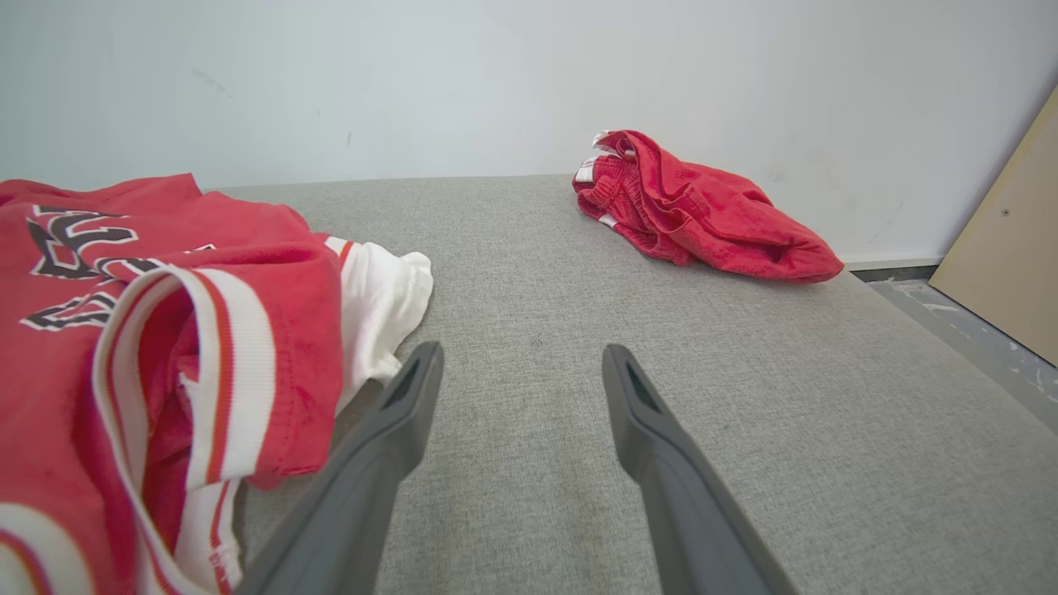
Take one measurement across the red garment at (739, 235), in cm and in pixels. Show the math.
Real size: about 20.8 cm
Edges: (581, 166), (833, 276)
Size in pixels = sqrt((833 - 581)^2 + (276 - 166)^2) = 275 px
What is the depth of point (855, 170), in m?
0.761
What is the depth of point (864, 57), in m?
0.634
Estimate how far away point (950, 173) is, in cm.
79.9
